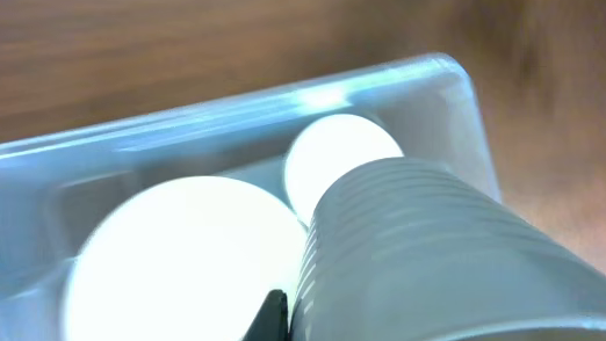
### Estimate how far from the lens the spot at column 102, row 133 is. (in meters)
That's 0.243 meters.

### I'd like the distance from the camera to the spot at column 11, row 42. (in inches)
Approximately 13.7 inches.

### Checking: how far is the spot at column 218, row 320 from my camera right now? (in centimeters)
Maybe 35.2 centimeters.

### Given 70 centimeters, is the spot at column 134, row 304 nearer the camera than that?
yes

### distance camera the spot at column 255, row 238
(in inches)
It's 14.5 inches away.

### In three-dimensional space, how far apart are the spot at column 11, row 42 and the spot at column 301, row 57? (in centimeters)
Approximately 28.5 centimeters.

